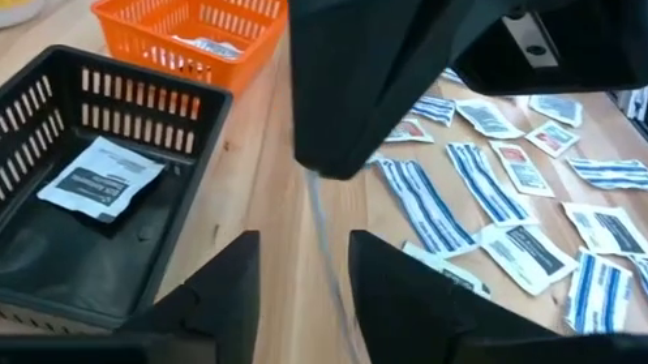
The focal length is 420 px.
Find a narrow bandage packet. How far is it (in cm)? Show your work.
Position in the image: (600, 285)
Opposite edges: (569, 289), (628, 301)
Size in pixels = √((628 − 569)² + (301 − 289)²) = 60 px
Real size ≈ 4.1 cm
Distance from the camera = focal length × real size / size in pixels = 420 × 4.1 / 60 = 28.7 cm
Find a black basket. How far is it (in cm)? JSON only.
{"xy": [9, 257], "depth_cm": 20.7}
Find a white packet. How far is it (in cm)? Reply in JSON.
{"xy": [107, 174], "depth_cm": 25.0}
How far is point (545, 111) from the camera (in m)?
0.440
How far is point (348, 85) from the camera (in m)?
0.087
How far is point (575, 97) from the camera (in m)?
0.488
